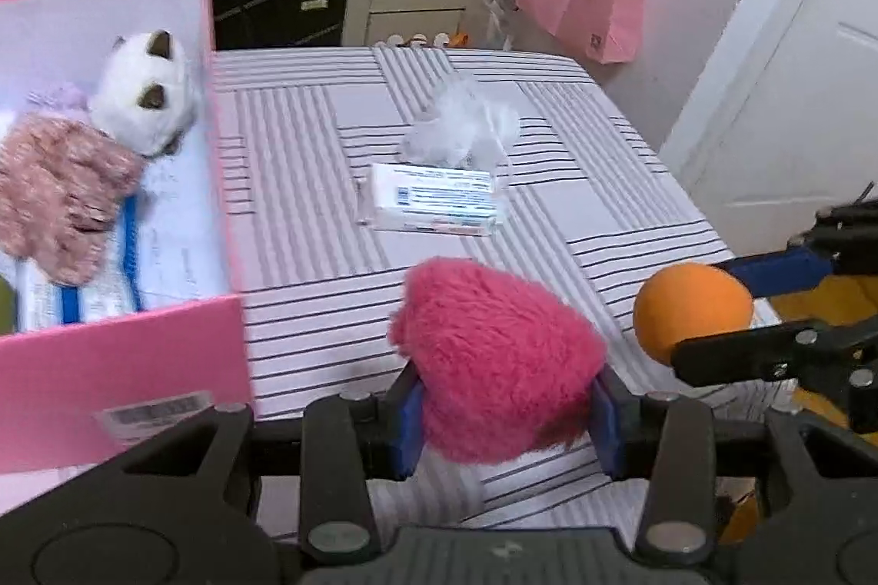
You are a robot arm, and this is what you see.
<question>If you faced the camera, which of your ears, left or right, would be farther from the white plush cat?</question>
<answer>left</answer>
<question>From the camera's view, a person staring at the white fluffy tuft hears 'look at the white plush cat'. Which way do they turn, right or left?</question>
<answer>left</answer>
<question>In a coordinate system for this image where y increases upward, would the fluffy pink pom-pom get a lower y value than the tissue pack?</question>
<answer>yes</answer>
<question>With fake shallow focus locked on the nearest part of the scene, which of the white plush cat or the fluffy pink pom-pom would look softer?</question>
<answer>the white plush cat</answer>
